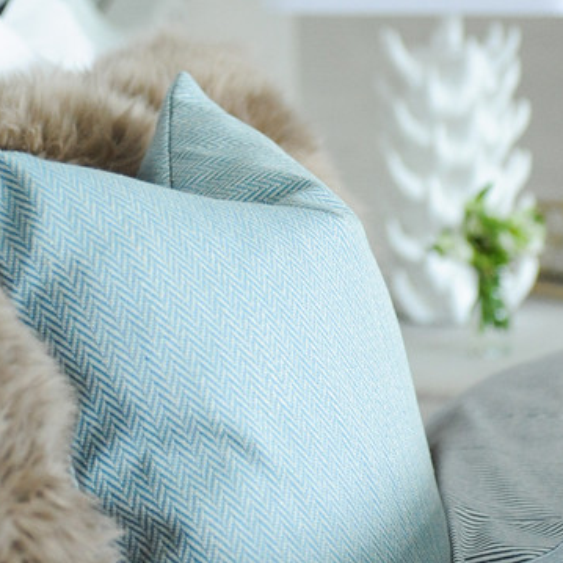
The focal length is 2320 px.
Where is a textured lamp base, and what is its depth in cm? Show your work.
Position in the image: (450, 160)
Edges: (441, 320), (460, 19)
Apparent size = √((460 − 441)² + (320 − 19)²) = 302 px
Physical size ≈ 40.4 cm
Depth = focal length × physical size ÷ apparent size = 2320 × 40.4 ÷ 302 = 310.4 cm
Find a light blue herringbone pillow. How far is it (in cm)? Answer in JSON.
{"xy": [228, 400], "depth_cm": 173.3}
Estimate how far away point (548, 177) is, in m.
4.35
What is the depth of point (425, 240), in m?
3.09
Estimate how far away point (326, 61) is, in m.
4.52
